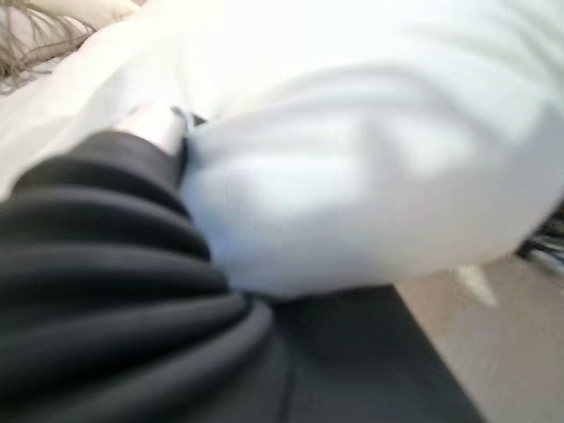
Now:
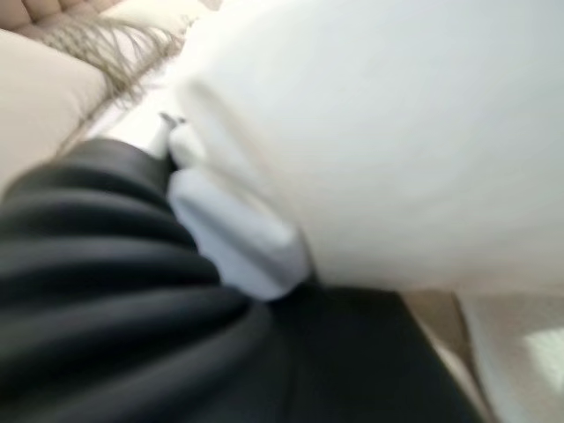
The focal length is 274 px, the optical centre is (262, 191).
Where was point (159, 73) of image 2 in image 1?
[67, 64]
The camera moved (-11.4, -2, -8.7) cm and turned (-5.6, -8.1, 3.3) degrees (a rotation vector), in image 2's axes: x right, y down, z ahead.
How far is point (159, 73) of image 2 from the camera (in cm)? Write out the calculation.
In image 1: (67, 64)
Lens distortion: too large to triangulate
Depth by eye: about 89.6 cm
